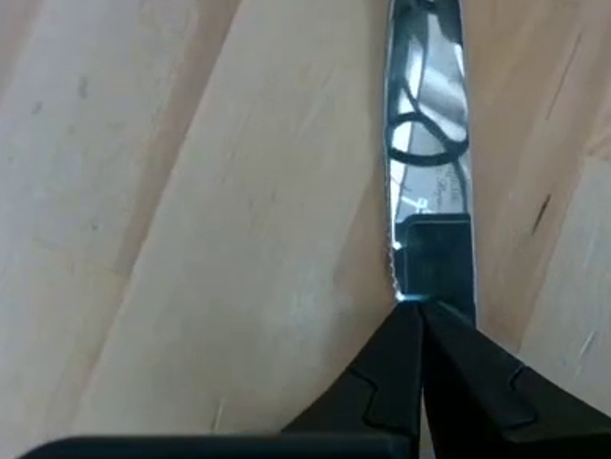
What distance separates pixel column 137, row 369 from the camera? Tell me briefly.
In this image, the depth of pixel column 137, row 369 is roughly 0.119 metres.
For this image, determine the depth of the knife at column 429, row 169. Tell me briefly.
In this image, the depth of the knife at column 429, row 169 is roughly 0.109 metres.
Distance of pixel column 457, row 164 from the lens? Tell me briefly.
The distance between the lens and pixel column 457, row 164 is 0.108 metres.
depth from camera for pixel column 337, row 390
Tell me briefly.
The estimated depth of pixel column 337, row 390 from the camera is 0.068 metres.
